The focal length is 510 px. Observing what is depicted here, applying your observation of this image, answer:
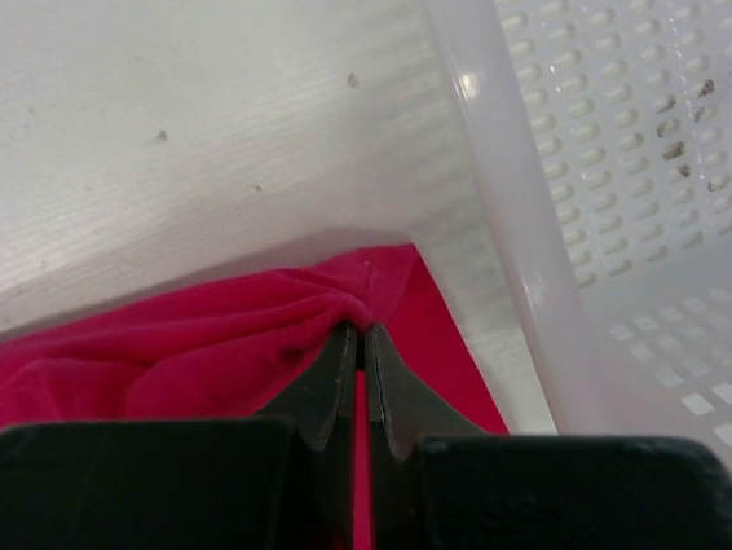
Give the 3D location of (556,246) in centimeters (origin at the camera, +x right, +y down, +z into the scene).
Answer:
(3.9, -0.6, 10.3)

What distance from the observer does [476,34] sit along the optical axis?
4.11 inches

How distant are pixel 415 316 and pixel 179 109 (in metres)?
0.122

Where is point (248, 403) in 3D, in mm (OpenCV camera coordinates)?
(-43, 47, 187)

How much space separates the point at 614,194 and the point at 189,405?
0.611 feet

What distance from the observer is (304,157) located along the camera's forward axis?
19.8 cm

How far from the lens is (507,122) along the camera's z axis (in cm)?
10.7

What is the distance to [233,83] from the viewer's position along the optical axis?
0.190 meters

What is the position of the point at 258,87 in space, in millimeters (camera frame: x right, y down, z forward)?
(-41, -71, 191)

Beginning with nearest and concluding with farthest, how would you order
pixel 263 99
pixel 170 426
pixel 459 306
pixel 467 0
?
pixel 170 426 → pixel 467 0 → pixel 263 99 → pixel 459 306

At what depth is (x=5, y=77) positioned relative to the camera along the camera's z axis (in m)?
0.186

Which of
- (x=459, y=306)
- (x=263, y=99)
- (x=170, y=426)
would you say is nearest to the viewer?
(x=170, y=426)

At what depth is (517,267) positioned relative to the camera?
10.4 cm

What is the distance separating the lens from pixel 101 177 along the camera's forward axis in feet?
0.642

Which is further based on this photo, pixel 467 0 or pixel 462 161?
pixel 462 161

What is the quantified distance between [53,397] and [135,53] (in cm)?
13.3

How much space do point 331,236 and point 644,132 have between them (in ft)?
0.431

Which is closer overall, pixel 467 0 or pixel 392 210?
pixel 467 0

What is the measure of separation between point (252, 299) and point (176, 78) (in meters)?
0.088

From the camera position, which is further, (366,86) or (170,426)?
(366,86)

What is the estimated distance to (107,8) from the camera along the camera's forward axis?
183 mm

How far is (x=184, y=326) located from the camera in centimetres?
19.2

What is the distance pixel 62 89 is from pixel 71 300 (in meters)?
0.082
